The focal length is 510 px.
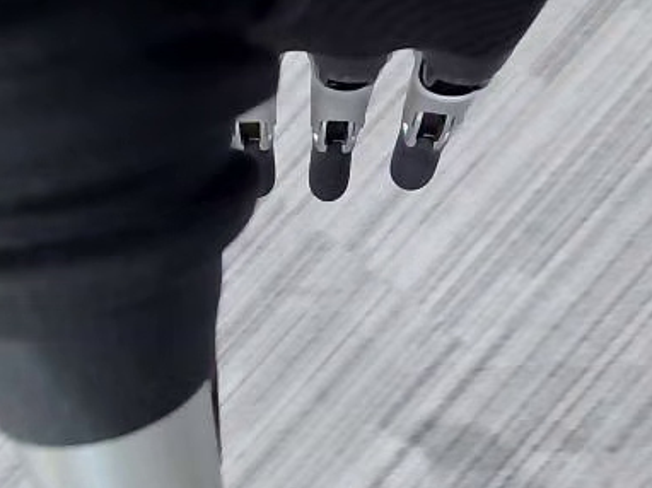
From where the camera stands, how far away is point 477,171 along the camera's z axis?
1.908ft

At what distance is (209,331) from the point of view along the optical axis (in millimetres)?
78

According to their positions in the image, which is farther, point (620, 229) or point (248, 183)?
point (620, 229)

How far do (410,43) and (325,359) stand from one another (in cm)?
47.6

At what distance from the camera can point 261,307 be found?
0.573m

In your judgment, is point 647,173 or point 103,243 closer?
point 103,243

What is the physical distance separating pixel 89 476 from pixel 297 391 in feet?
1.586

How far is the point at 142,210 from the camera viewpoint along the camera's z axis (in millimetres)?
62

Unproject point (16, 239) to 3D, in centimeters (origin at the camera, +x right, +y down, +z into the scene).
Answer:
(-3.7, -0.1, 5.7)

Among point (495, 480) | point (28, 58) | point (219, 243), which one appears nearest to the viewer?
point (28, 58)

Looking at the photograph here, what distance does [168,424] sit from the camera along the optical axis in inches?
2.84

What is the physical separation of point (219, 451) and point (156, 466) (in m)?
0.014

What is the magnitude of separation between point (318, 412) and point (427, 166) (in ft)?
1.323

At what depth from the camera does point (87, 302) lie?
6.1 centimetres

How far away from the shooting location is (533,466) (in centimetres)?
49.0

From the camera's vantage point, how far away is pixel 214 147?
0.065 meters

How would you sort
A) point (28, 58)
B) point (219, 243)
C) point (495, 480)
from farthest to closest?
point (495, 480)
point (219, 243)
point (28, 58)

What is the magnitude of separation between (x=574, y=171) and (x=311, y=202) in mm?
266

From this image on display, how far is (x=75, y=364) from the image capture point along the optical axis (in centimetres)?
6.4

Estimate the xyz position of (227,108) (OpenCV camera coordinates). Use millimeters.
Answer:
(-12, -17, 63)

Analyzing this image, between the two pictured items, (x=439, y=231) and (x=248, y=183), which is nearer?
(x=248, y=183)

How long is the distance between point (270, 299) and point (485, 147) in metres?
0.283

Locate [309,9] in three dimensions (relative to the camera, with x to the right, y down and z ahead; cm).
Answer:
(-0.3, -3.5, 7.9)
